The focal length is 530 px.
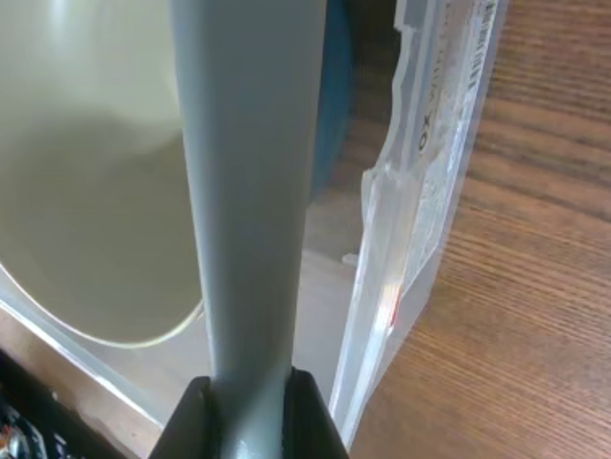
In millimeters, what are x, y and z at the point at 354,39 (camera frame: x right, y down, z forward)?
(17, -67, 188)

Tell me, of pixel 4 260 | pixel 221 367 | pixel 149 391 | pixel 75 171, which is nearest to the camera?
pixel 221 367

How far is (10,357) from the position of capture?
50.0 centimetres

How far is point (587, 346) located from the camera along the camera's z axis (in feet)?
0.62

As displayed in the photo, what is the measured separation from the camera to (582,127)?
0.16 m

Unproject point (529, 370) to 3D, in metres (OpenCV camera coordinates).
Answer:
(0.079, 0.050, 0.203)

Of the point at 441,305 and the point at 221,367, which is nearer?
the point at 221,367

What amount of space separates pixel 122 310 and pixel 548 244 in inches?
5.69

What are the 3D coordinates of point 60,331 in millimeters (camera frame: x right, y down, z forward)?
(-200, 84, 410)

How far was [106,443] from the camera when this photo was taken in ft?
1.44

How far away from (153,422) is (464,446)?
0.761 feet

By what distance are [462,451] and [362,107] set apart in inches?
5.86

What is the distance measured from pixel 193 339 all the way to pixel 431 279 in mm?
161

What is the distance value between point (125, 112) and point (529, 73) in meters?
0.15

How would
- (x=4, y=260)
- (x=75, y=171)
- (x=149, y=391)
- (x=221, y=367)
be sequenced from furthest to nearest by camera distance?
1. (x=149, y=391)
2. (x=75, y=171)
3. (x=4, y=260)
4. (x=221, y=367)

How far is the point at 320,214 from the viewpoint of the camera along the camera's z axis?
22.7 centimetres

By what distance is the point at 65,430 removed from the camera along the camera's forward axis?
45.4 centimetres

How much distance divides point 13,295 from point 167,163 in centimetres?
30.6

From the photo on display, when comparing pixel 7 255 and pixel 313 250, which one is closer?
pixel 7 255

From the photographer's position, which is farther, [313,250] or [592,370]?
[313,250]

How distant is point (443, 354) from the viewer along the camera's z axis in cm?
22.0

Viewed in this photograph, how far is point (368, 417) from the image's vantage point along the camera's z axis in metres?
0.26

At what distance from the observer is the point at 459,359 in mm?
217
